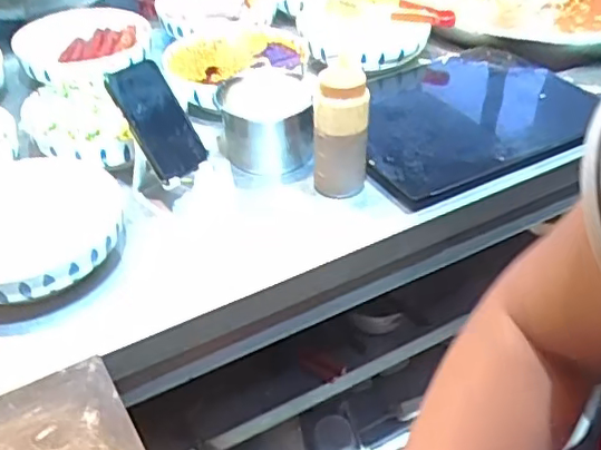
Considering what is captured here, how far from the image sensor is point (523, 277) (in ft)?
1.192

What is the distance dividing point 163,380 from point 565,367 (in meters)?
0.502

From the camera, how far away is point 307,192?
904 mm

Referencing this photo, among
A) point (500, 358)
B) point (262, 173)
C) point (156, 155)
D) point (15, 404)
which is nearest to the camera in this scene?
point (500, 358)

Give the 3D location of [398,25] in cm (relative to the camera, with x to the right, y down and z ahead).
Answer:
(16.1, -32.8, 109.4)

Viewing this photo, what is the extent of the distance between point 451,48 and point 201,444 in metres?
0.779

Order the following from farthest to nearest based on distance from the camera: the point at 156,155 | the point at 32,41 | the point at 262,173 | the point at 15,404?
the point at 32,41 > the point at 262,173 > the point at 156,155 > the point at 15,404

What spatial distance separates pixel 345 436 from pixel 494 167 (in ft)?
1.957

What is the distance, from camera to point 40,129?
90.4 cm

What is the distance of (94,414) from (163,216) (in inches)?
12.43

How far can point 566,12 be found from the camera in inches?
50.10

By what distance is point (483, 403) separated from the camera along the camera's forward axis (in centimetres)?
35.2

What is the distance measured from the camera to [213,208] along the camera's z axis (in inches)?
36.11

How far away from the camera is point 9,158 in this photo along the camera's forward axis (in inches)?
33.90

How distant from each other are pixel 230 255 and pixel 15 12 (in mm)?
763

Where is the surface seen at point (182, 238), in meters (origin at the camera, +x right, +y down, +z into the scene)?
(-0.160, 0.019, 0.902)

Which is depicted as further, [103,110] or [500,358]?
[103,110]

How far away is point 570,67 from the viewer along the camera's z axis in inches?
45.94

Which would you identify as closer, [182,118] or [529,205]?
[182,118]

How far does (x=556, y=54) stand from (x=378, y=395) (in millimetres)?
689

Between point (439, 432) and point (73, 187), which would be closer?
point (439, 432)

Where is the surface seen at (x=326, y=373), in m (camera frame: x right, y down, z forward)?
(0.040, 0.234, 1.049)

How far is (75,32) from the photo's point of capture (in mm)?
1136
